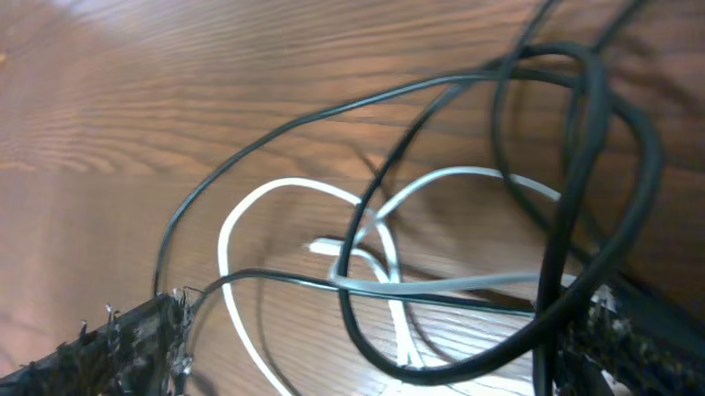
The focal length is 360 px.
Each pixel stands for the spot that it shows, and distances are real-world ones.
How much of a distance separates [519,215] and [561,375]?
0.08 metres

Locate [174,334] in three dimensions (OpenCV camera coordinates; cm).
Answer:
(-4.4, 3.5, 8.9)

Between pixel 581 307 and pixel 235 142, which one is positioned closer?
pixel 581 307

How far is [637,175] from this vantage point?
0.14 m

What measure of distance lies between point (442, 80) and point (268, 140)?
0.12 m

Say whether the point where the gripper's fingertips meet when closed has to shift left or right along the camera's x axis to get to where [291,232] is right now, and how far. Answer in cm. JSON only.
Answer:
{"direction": "left", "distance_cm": 3.6}

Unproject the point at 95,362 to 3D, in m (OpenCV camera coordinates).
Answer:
(-0.043, 0.028, 0.060)

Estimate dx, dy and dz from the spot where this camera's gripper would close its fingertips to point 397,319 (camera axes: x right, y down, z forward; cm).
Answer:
(2.4, 2.7, 8.4)

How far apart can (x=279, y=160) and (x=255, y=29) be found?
113 millimetres

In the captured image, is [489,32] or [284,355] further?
[284,355]

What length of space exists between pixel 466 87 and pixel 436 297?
0.10 meters

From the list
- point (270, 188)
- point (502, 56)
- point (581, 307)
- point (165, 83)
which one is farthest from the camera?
point (165, 83)

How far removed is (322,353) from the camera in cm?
19.9

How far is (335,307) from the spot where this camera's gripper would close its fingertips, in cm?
10.7

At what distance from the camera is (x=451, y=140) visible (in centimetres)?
17.7

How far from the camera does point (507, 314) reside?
152 mm

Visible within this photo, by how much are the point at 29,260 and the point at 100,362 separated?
526 mm

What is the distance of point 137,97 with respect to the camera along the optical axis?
1.176 ft

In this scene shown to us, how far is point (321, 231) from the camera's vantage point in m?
0.21

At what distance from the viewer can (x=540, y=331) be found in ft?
0.29

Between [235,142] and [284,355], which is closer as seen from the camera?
[284,355]

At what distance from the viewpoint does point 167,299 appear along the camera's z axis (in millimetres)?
86

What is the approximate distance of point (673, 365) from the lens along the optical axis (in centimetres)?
6.5

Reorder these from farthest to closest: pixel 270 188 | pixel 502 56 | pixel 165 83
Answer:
pixel 165 83, pixel 270 188, pixel 502 56

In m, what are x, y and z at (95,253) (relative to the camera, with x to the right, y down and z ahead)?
(-0.255, 0.058, 0.356)

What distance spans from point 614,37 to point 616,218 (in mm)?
75

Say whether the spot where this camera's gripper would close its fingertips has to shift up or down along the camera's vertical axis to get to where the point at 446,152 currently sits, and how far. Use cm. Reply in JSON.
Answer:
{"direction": "up", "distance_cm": 5.7}
